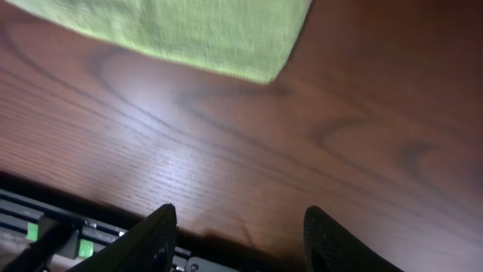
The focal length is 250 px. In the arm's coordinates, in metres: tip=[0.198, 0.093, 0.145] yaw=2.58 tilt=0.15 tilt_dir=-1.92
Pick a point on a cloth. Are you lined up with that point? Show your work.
Cloth: pixel (229, 37)
Going straight down, the gripper lands at: (245, 124)
Gap right in the picture: about -0.016 m
Gap up in the picture: about 0.082 m
Picture right, in the arm's axes = (cos(yaw), sin(yaw)) = (cos(2.58), sin(2.58)) = (-0.846, 0.533)
Picture up, in the arm's axes = (-sin(yaw), cos(yaw)) = (-0.533, -0.846)
Move = gap right * picture right + gap up * picture up = -0.016 * (-0.846, 0.533) + 0.082 * (-0.533, -0.846) = (-0.030, -0.078) m
New position = tip + move = (0.198, 0.093) + (-0.030, -0.078) = (0.168, 0.015) m
Distance to move = sqrt((-0.030)^2 + (-0.078)^2) = 0.084 m
Lined up (within 0.02 m)? 0.084 >= 0.02, so no
